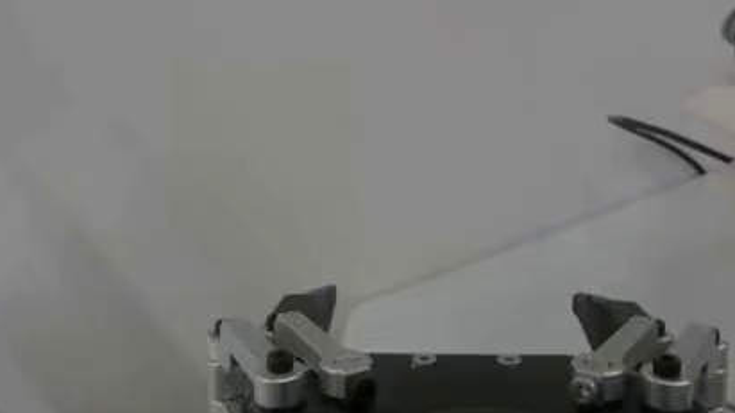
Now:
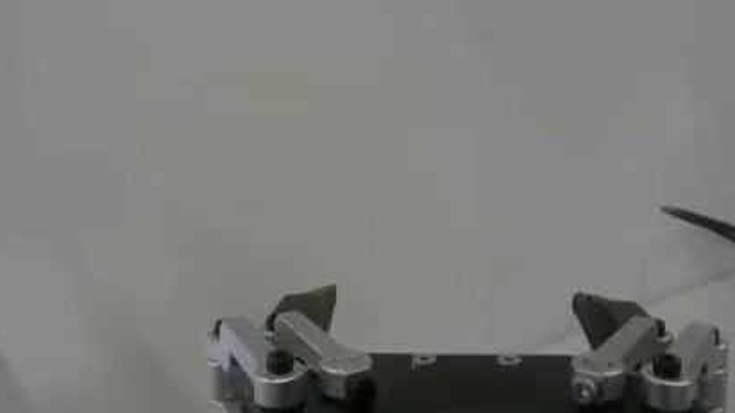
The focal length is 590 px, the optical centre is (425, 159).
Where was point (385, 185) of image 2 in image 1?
[336, 89]
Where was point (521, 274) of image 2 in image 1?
[470, 183]
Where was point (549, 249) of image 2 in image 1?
[498, 158]
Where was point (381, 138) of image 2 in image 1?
[332, 41]
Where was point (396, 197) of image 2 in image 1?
[346, 102]
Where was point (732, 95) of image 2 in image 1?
[683, 9]
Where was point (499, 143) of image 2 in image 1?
[451, 50]
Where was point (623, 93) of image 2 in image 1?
[576, 3]
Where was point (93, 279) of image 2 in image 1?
[37, 180]
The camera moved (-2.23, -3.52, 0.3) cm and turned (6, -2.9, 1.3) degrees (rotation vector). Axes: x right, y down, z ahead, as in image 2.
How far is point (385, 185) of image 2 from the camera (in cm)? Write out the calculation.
Match in image 1: (336, 89)
Lens distortion: small
Without the rotation = (336, 89) rotated by (-6, 2.9, -1.3) degrees = (366, 153)
Disparity in y = 153 - 185 = -32 px
Pixels from centre = 153 - 159 = -6 px
Depth = (focal length * move down - pixels from centre * move ahead) / disparity = (590 * (-3.52) - (-6) * 0.3) / (-32) = (-2076.8 - (-1.8)) / (-32) = -2075 / (-32) = 64.8 cm
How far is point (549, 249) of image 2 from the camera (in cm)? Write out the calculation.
Match in image 1: (498, 158)
Lens distortion: small
Without the rotation = (498, 158) rotated by (-6, 2.9, -1.3) degrees = (530, 218)
Disparity in y = 218 - 249 = -31 px
Pixels from centre = 218 - 159 = 59 px
Depth = (focal length * move down - pixels from centre * move ahead) / disparity = (590 * (-3.52) - 59 * 0.3) / (-31) = (-2076.8 - 17.7) / (-31) = -2094.5 / (-31) = 67.6 cm
